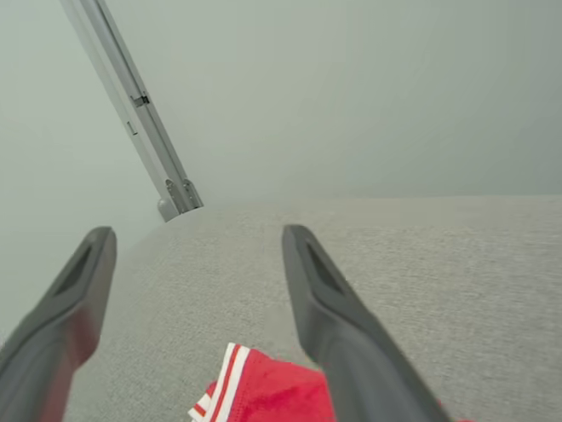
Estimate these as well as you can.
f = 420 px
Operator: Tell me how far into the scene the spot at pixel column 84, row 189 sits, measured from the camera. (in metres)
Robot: 0.890 metres
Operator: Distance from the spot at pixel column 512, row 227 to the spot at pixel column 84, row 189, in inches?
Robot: 31.9 inches
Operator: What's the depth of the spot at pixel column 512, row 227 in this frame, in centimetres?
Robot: 36.3 centimetres
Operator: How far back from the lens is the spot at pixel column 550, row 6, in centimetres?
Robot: 61.8 centimetres
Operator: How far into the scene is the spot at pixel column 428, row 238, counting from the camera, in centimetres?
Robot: 38.0 centimetres
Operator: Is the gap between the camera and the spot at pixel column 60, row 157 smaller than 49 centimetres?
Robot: no
